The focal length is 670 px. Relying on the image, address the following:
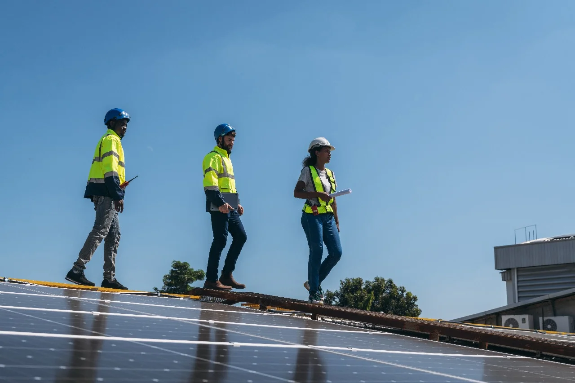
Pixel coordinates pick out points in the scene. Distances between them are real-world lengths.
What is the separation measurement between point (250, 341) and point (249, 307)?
506 cm

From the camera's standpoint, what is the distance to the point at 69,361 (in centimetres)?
288

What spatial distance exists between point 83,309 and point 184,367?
108 inches

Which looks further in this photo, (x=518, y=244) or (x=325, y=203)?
(x=518, y=244)

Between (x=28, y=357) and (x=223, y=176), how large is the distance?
7.57m

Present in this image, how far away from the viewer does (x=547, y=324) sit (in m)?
23.9

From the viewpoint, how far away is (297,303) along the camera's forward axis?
8.64 metres

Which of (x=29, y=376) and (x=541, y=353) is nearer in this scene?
(x=29, y=376)

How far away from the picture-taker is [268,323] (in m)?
6.73

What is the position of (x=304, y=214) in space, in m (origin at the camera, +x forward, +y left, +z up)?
(9.78, -0.25, -0.34)

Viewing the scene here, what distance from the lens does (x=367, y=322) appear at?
317 inches

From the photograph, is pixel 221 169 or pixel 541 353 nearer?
pixel 541 353

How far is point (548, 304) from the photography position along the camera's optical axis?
981 inches

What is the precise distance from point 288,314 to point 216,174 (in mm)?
2507

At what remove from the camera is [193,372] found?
298 cm

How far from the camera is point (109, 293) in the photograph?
857 cm

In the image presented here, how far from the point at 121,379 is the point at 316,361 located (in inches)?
63.0

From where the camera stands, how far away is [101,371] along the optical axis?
275 cm

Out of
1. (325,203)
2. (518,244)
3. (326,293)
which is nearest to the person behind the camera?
(325,203)

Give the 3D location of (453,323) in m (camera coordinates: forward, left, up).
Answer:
(10.30, -2.55, -2.02)

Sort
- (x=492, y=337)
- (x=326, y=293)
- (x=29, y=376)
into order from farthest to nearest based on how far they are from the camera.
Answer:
(x=326, y=293) > (x=492, y=337) > (x=29, y=376)

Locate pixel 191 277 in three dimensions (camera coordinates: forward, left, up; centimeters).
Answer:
(6794, 975, -873)

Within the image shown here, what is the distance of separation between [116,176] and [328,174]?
3.15m
